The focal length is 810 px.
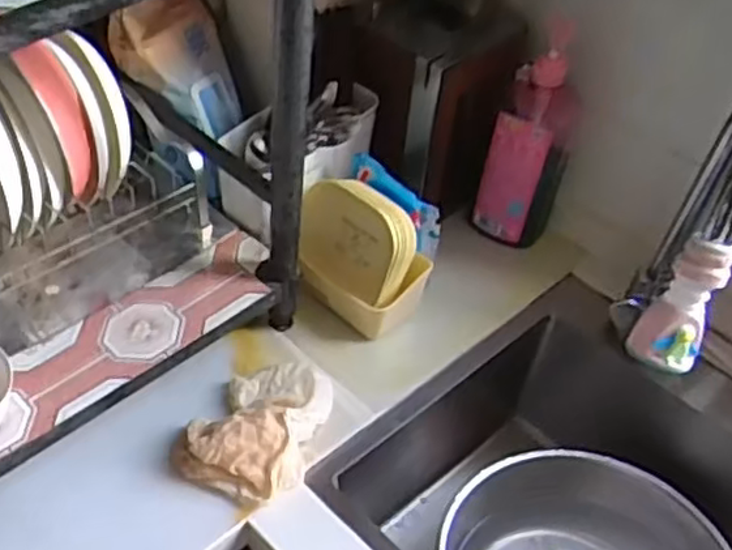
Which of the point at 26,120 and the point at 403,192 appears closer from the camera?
the point at 26,120

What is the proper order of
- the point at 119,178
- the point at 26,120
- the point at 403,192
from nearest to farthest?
the point at 26,120, the point at 119,178, the point at 403,192

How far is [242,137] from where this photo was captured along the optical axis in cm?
92.5

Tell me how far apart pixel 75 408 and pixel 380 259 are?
381 mm

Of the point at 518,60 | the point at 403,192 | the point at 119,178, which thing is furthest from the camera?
the point at 518,60

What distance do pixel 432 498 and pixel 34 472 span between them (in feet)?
1.65

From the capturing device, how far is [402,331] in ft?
3.16

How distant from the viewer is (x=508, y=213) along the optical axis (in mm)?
1040

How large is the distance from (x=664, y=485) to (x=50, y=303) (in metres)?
0.71

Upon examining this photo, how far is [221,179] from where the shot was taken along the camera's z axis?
3.084 feet

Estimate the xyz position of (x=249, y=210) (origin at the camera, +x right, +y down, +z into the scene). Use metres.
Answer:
(-0.133, -0.070, 0.913)

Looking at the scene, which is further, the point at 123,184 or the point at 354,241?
the point at 354,241

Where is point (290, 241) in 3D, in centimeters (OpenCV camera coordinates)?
(-8.1, -3.3, 84.5)

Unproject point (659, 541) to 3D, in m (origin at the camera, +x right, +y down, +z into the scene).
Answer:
(0.327, 0.304, 0.936)

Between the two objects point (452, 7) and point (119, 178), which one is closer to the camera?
point (119, 178)

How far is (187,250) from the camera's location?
2.991 feet

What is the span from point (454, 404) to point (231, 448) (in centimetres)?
36.0

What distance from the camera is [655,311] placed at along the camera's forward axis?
680 mm

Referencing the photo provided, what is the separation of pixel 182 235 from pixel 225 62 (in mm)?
222

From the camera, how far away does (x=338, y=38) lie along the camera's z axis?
3.332ft

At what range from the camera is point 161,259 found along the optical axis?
0.90 metres

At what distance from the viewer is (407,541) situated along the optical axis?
1.01 m

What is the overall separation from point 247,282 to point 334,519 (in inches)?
10.69
